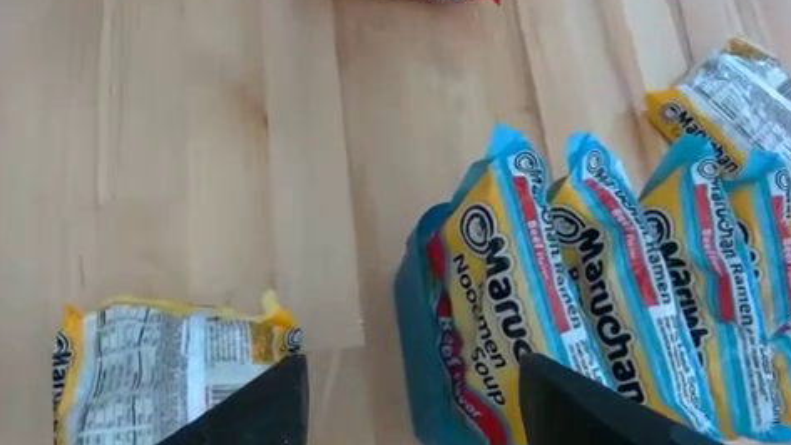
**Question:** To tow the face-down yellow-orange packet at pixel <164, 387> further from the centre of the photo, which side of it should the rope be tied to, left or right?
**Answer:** Left.

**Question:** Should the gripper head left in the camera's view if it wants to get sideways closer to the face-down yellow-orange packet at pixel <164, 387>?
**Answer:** Yes.

